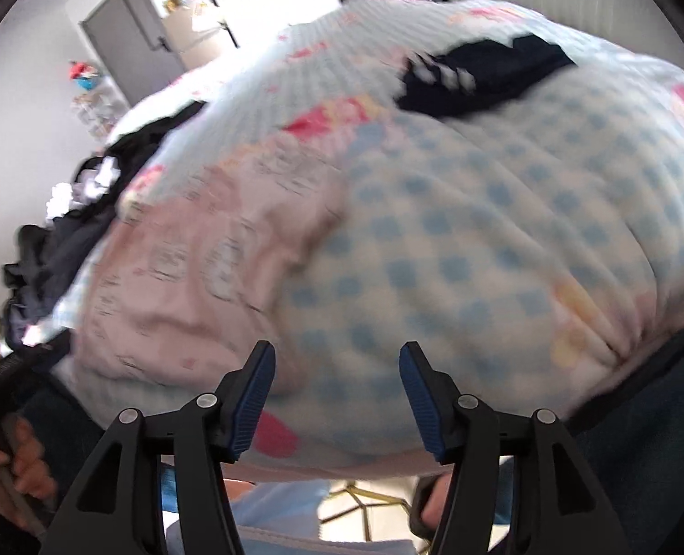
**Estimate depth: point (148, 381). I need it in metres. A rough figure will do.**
0.16 metres.

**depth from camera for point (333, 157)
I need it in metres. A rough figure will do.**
0.22 metres.

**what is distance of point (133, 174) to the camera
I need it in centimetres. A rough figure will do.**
43 centimetres.

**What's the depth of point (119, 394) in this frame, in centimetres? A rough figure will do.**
17 centimetres.

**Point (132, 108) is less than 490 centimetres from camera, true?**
Yes.

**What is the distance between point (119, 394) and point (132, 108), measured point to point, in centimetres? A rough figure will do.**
339 centimetres.

